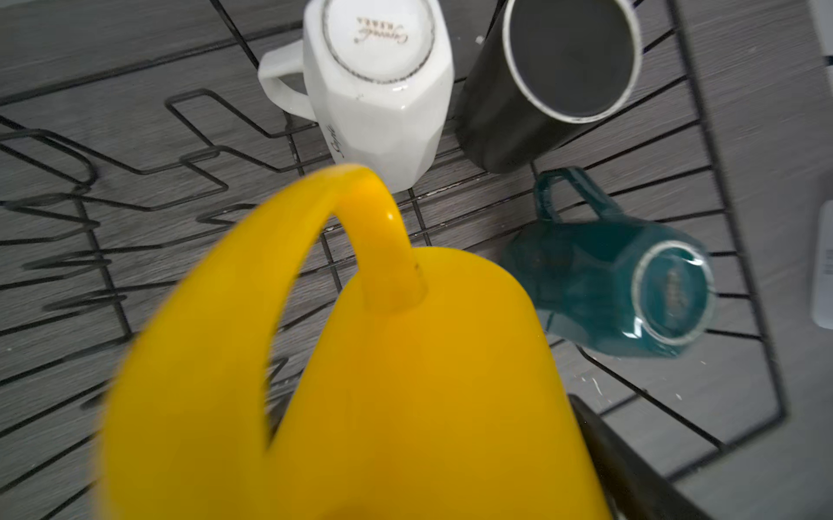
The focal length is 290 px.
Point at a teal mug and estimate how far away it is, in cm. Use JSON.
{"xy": [617, 277], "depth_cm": 14.2}
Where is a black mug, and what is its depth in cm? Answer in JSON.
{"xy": [559, 60], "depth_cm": 15.3}
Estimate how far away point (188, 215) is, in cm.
23.0
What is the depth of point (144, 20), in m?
0.23
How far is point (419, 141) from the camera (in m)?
0.15
